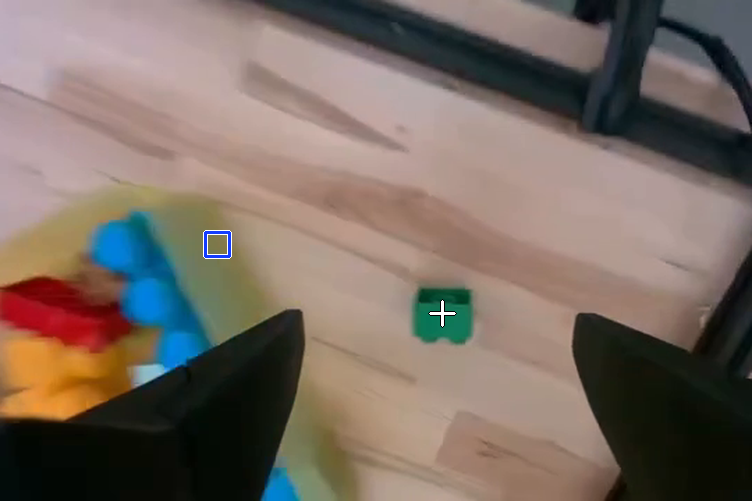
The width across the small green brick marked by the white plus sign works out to 33 mm.
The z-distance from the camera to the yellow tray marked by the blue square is 289 mm.
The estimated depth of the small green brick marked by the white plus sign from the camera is 250 mm.
